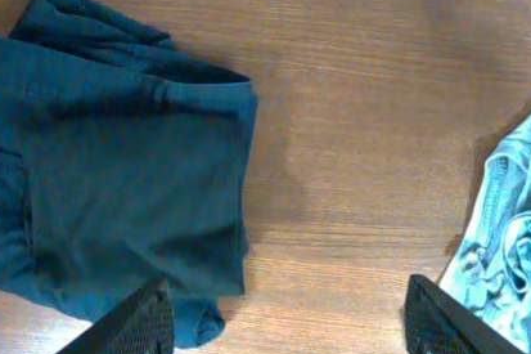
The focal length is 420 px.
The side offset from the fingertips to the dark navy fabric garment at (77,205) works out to 16.3 centimetres to the left.
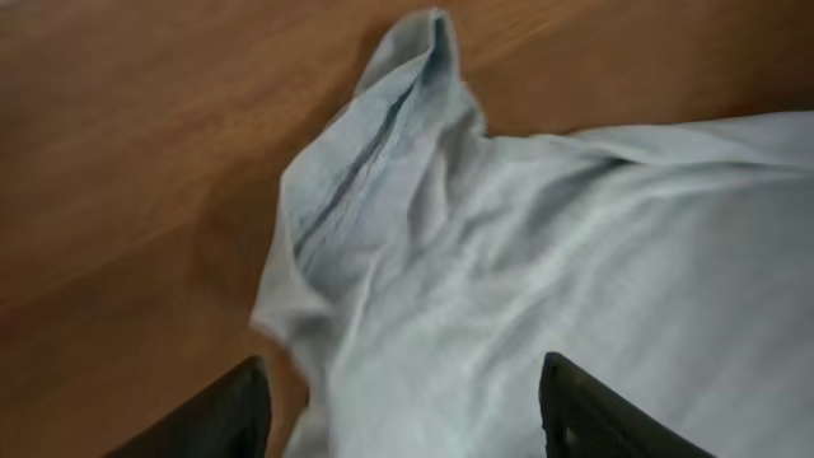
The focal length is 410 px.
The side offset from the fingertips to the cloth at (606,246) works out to 8.9 centimetres to the right.
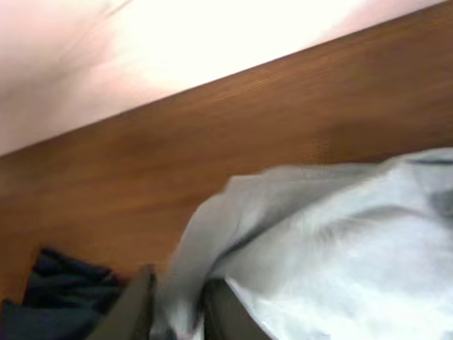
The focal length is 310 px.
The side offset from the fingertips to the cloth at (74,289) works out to 14.3 centimetres to the left.
